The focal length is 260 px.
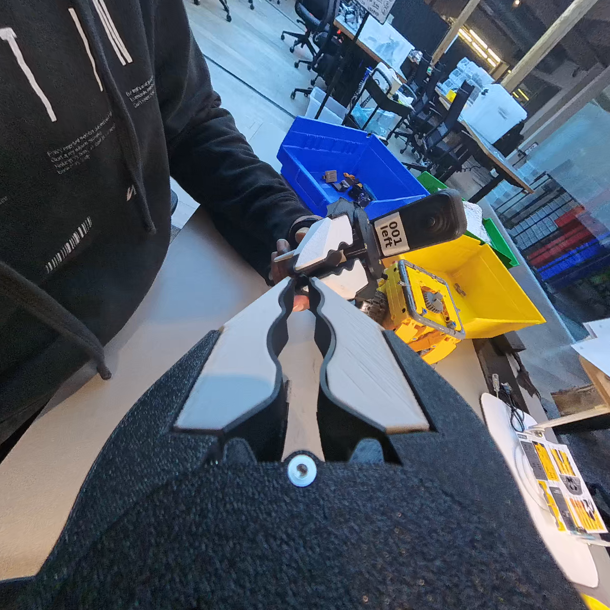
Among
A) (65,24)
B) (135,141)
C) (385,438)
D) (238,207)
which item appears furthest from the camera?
(238,207)

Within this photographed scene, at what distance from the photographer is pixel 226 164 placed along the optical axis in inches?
12.89

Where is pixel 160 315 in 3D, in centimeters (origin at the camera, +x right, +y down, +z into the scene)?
(-14.7, 1.0, 26.0)

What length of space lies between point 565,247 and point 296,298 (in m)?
5.478

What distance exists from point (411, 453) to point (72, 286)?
225 mm

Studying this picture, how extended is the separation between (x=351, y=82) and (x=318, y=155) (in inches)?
104.97

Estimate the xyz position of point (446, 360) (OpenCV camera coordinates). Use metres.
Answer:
(0.256, 0.100, 0.462)

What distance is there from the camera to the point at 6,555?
0.147 meters

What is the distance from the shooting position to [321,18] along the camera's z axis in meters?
3.270

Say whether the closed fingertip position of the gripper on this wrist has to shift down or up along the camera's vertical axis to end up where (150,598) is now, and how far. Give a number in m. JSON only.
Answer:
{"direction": "down", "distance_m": 0.057}

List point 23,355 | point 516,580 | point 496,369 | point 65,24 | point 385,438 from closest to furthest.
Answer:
point 516,580
point 385,438
point 65,24
point 23,355
point 496,369

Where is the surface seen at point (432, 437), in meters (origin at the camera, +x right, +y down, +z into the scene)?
(0.031, 0.032, 0.062)

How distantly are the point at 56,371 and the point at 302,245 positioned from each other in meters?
0.193

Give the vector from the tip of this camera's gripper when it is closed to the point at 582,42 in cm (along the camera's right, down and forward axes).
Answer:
(459.1, -432.0, 407.7)

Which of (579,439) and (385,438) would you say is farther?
(579,439)

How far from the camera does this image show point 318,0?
10.453ft

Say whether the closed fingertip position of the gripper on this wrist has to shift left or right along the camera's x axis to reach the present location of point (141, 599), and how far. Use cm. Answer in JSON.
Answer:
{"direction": "left", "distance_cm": 2.4}

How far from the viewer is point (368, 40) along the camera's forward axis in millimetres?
2105

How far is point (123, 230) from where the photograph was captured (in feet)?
0.694

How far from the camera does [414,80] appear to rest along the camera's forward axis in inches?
161.94

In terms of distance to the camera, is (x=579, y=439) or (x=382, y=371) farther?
(x=579, y=439)

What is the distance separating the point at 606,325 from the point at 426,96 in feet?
14.881

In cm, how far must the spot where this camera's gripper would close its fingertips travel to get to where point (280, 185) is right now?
23.5

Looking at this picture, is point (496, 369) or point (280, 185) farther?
point (496, 369)

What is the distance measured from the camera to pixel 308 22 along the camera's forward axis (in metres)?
3.295

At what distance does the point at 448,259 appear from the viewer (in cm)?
60.4

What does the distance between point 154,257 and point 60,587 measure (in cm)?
26.0
